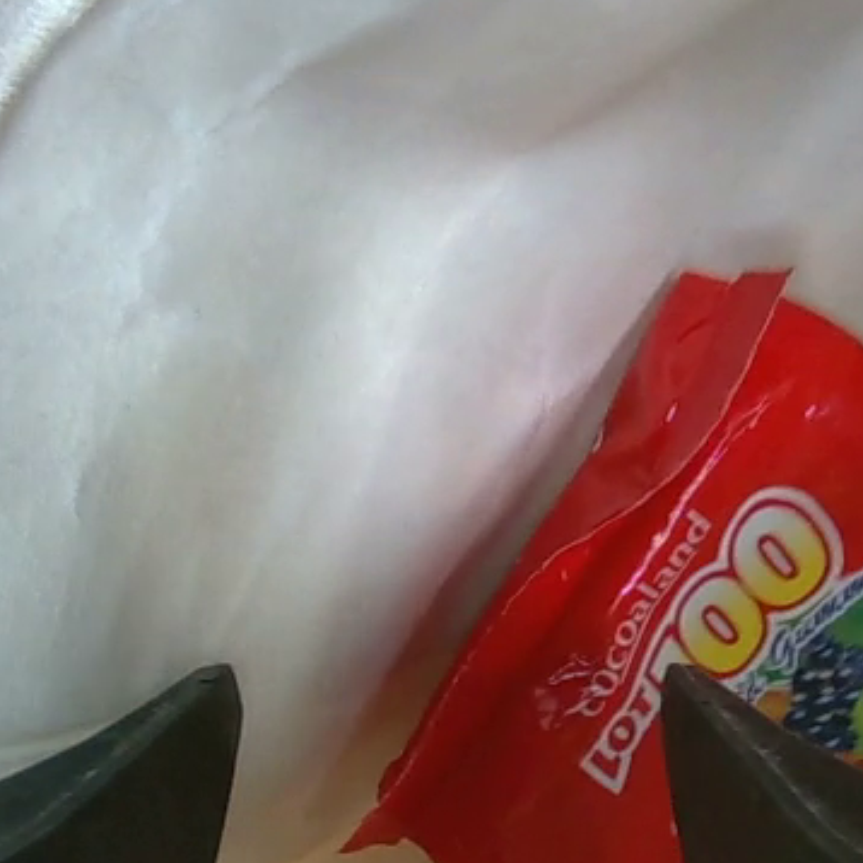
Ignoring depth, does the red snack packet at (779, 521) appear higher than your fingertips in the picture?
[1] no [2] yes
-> [2]
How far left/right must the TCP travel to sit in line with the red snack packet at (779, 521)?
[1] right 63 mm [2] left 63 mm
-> [1]
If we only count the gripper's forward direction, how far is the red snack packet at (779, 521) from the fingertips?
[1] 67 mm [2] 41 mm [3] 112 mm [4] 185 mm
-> [2]
